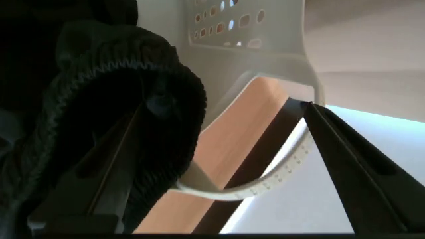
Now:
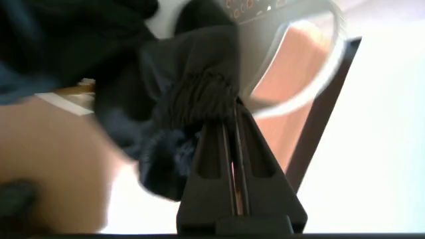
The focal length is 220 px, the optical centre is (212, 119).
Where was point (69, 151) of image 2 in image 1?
out of view
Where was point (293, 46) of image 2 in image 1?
[252, 83]
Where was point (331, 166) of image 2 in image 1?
[253, 219]
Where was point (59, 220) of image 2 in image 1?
out of view
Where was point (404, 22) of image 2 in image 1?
[353, 101]
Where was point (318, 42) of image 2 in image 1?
[275, 87]
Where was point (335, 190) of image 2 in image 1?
out of view
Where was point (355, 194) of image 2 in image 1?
out of view
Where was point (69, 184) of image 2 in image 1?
out of view
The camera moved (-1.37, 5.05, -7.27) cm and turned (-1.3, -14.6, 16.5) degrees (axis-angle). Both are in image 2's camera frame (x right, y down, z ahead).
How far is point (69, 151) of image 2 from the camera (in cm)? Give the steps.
Match in image 1: out of view, so can't triangulate
Depth by eye ≈ 58.6 cm
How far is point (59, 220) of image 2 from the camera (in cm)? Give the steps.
Match in image 1: out of view, so can't triangulate
Depth by eye ≈ 61.5 cm
